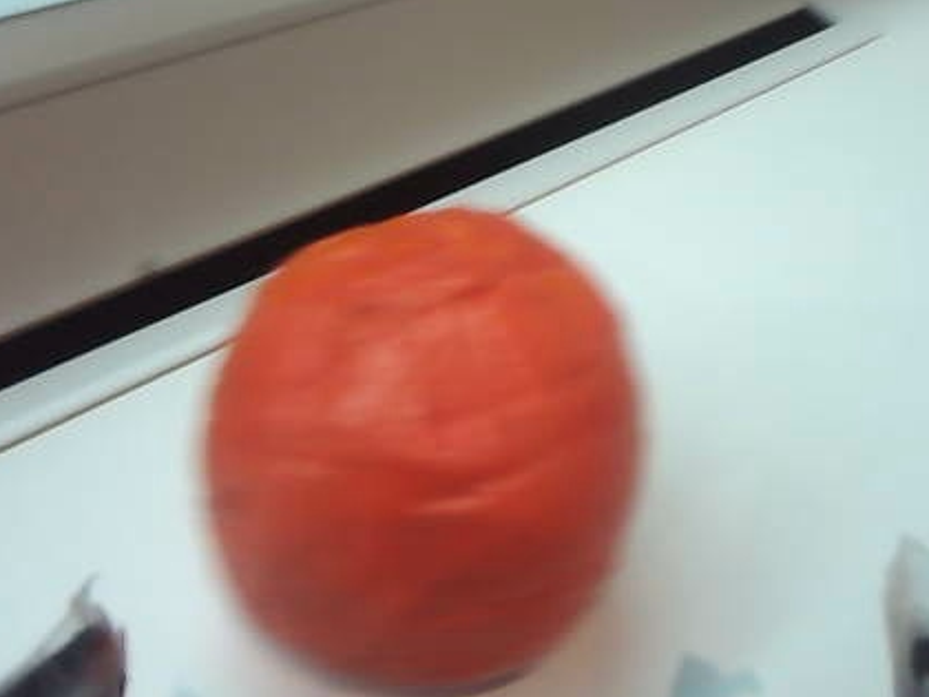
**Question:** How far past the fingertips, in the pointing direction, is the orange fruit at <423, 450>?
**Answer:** 40 mm

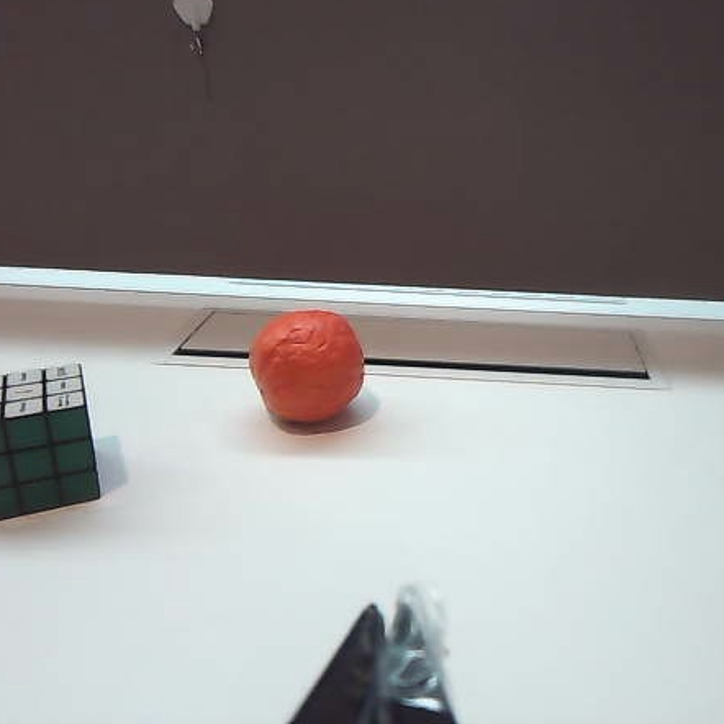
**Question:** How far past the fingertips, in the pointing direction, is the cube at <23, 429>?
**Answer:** 225 mm

